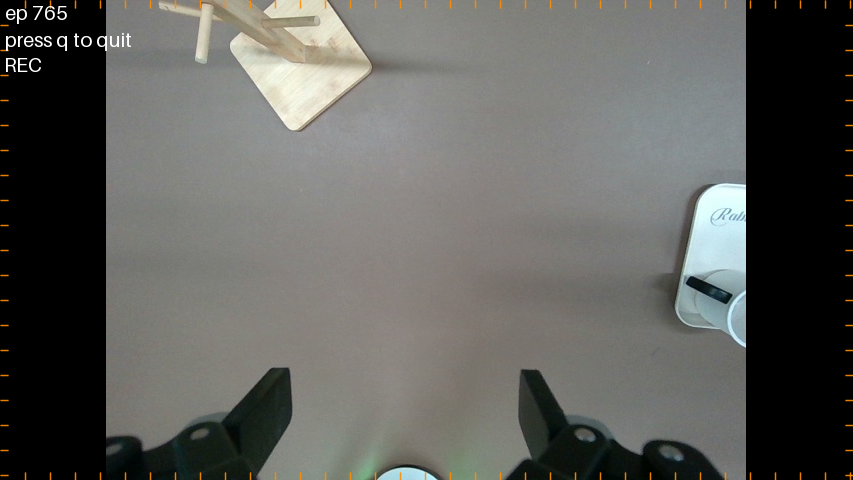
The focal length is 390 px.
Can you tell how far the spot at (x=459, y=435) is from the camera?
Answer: approximately 26.6 inches
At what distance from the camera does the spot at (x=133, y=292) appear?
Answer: approximately 26.7 inches
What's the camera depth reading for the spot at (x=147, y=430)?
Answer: approximately 28.8 inches
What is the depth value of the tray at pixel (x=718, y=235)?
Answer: approximately 22.6 inches
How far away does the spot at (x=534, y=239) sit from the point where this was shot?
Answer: approximately 23.7 inches
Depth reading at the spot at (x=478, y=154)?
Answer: approximately 23.0 inches
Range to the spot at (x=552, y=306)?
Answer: approximately 24.3 inches
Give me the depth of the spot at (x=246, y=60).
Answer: approximately 22.9 inches
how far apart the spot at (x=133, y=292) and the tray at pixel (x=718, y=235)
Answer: approximately 38.0 inches
